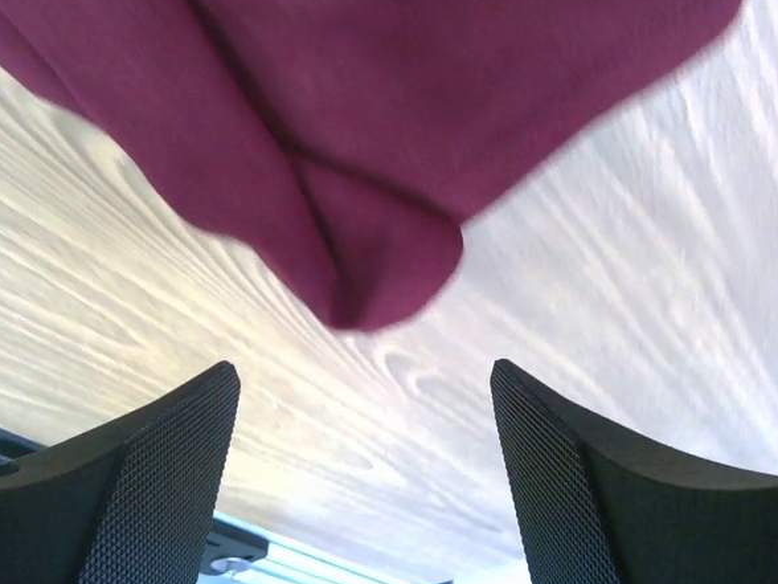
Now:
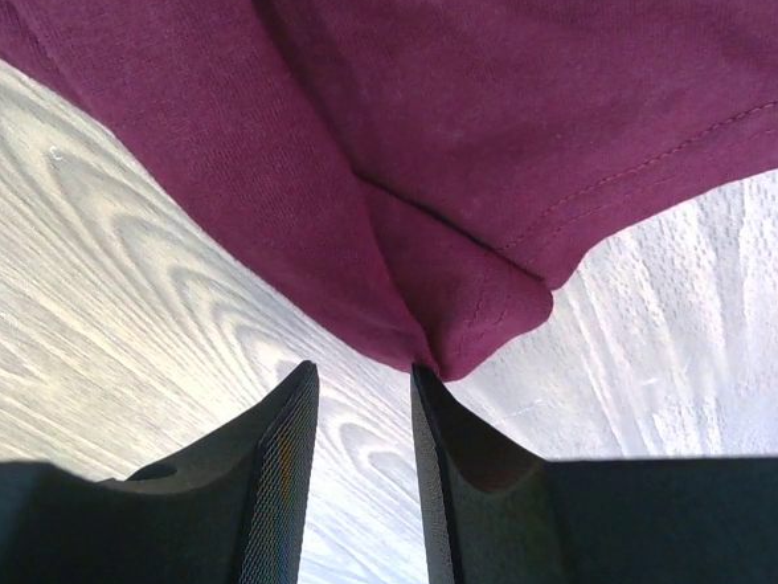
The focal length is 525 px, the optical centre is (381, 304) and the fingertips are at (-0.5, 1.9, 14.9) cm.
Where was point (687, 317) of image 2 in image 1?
[666, 209]
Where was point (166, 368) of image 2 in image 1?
[234, 324]
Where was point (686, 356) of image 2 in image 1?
[679, 246]
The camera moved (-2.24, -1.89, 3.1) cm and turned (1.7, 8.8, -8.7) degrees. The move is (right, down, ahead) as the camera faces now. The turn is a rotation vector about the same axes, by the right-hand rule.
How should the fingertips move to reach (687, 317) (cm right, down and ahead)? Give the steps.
In image 1: (666, 209)
Lens distortion: small
Corrected for the turn = (666, 209) rotated by (-1.7, -8.8, 8.7) degrees = (577, 266)
Shift in x = 577 - 687 = -110 px
Pixels from centre = 577 - 381 = 196 px
Depth = (focal length × move right - pixels from centre × move ahead) / shift = (525 × (-2.24) - 196 × 3.1) / (-110) = (-1176 - 607.6) / (-110) = -1783.6 / (-110) = 16.2 cm
Right of the camera = (x - centre x) × depth / focal length = (687 - 381) × 16.2 / 525 = 9.4 cm
Down from the camera = (y - centre y) × depth / focal length = (317 - 304) × 16.2 / 525 = 0.4 cm
From the fingertips = (right, down, depth) - fingertips = (9.4, 0.4, 16.2) - (-0.5, 1.9, 14.9) = (9.9, -1.5, 1.3) cm
Between the fingers? no
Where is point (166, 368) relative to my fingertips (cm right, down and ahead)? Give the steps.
In image 1: (234, 324)
Lens distortion: small
Corrected for the turn = (234, 324) rotated by (-1.7, -8.8, 8.7) degrees = (140, 311)
Shift in y = 311 - 368 = -57 px
Pixels from centre = 311 - 304 = 7 px
Depth = (focal length × move down - pixels from centre × move ahead) / shift = (525 × (-1.89) - 7 × 3.1) / (-57) = (-992.25 - 21.7) / (-57) = -1013.95 / (-57) = 17.8 cm
Right of the camera = (x - centre x) × depth / focal length = (166 - 381) × 17.8 / 525 = -7.3 cm
Down from the camera = (y - centre y) × depth / focal length = (368 - 304) × 17.8 / 525 = 2.2 cm
From the fingertips = (right, down, depth) - fingertips = (-7.3, 2.2, 17.8) - (-0.5, 1.9, 14.9) = (-6.8, 0.3, 2.9) cm
Between the fingers? no
